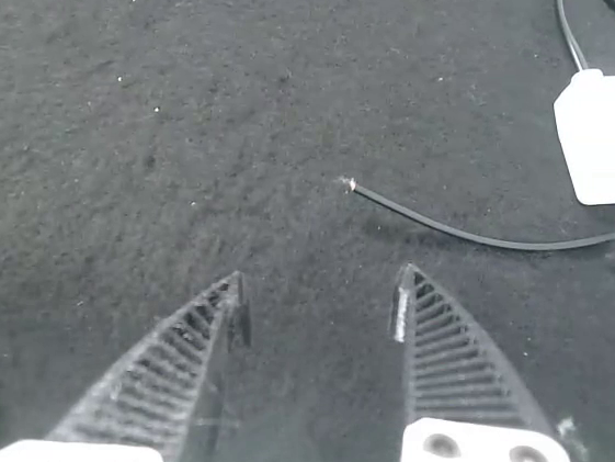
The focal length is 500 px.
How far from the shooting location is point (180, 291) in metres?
0.18

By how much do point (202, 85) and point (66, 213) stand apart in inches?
2.98

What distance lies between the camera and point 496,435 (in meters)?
0.08

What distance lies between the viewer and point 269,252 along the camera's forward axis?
18.5cm

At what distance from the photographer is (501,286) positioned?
185 mm

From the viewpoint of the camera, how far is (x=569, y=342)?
0.18 meters

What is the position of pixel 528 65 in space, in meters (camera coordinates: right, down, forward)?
(0.097, -0.072, 0.221)

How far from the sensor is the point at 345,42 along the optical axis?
0.22 metres

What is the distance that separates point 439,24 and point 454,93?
0.04 meters

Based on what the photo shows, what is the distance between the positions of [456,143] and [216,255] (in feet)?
0.35

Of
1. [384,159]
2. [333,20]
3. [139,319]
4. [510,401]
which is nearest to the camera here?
[510,401]

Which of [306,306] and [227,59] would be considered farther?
[227,59]

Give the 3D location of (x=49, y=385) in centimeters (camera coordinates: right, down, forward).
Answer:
(-8.6, 5.1, 16.5)

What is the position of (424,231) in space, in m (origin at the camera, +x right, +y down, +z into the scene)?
(0.045, 0.000, 0.191)

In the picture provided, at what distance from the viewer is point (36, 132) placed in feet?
0.65

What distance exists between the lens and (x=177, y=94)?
0.21 m

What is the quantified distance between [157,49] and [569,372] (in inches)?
8.05

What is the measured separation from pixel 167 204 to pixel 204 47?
0.07 meters

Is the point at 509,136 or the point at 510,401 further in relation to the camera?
the point at 509,136

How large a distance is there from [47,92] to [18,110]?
1.4 cm

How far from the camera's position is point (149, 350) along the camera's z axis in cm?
10.5

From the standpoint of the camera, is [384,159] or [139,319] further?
[384,159]

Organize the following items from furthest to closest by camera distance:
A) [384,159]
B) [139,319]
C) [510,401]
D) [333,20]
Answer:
[333,20]
[384,159]
[139,319]
[510,401]
